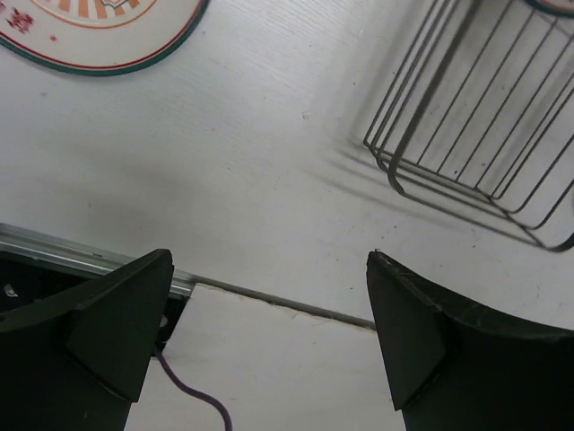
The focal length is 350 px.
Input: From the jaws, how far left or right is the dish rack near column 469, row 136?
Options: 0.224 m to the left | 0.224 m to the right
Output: 0.224 m to the right
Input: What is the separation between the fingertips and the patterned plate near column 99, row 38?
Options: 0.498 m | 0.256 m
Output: 0.256 m
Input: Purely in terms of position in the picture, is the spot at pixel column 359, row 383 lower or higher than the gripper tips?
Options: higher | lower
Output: lower
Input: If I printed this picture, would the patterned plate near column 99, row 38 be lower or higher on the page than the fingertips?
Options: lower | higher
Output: higher
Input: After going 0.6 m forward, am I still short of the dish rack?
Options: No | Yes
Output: No
